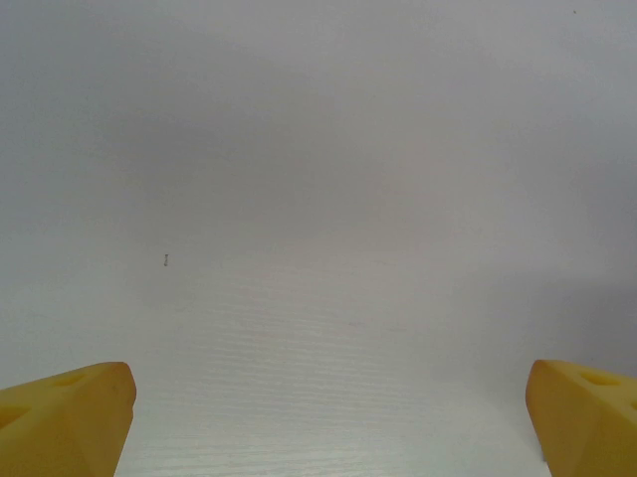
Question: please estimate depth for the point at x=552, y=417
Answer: roughly 3.3 inches

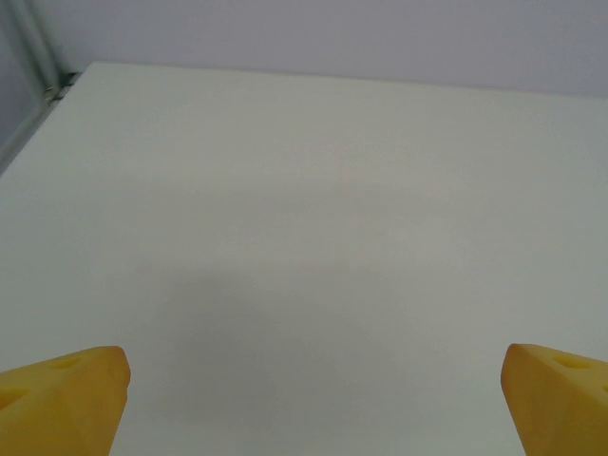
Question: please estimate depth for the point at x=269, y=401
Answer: roughly 8.1 inches

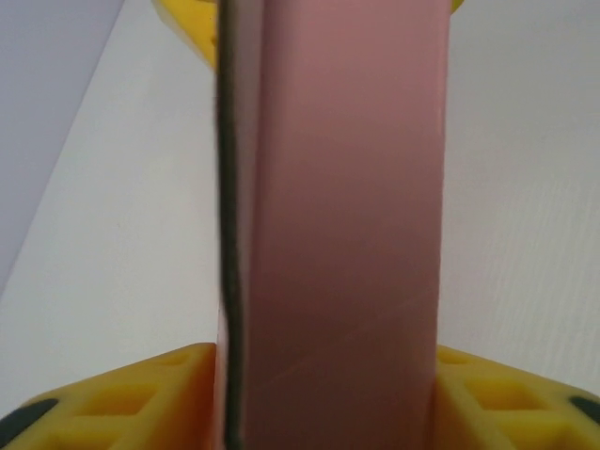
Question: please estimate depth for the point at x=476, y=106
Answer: roughly 8.5 inches

